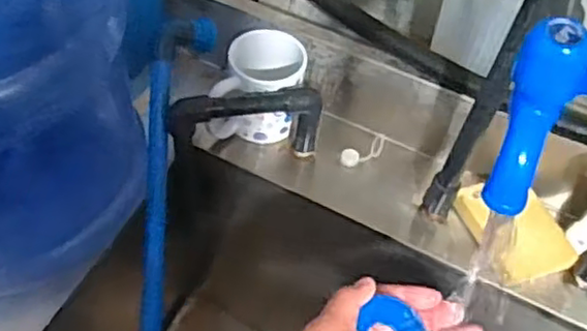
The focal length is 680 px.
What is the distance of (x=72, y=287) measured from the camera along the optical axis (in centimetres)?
61.2

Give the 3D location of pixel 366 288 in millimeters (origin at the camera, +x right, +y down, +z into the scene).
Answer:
(47, 80, 467)

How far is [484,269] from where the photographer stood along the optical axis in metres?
0.677

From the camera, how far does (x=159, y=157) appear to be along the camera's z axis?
2.227ft

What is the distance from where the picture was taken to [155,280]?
0.698 meters

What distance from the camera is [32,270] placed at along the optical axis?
1.838 ft

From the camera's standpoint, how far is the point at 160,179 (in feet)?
2.242

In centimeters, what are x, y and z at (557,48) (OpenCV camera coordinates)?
(11.0, -5.0, 28.9)

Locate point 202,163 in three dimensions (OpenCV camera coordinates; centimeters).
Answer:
(-10.6, -0.3, 77.8)

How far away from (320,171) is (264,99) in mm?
143

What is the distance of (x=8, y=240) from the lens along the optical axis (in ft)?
1.726

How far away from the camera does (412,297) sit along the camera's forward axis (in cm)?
47.1

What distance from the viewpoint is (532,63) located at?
29.7 centimetres
